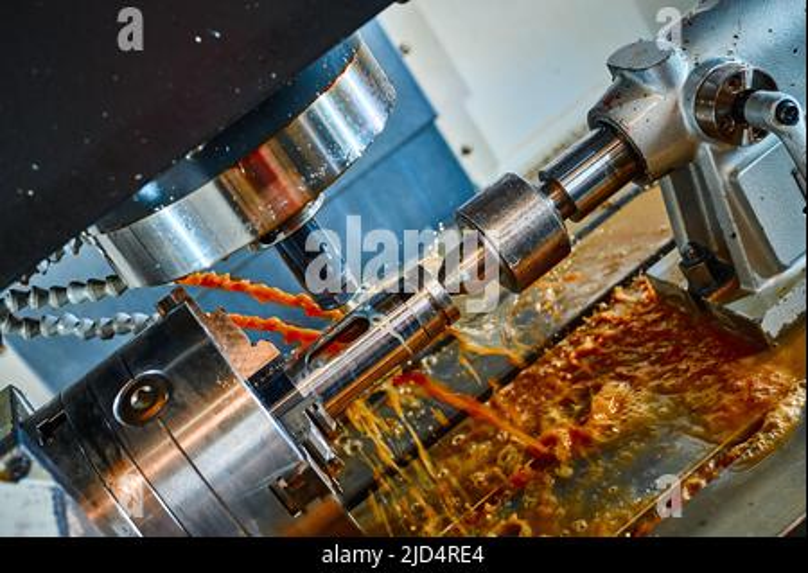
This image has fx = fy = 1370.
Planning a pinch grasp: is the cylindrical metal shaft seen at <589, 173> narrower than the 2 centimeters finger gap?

No

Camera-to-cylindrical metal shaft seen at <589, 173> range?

80.9 centimeters

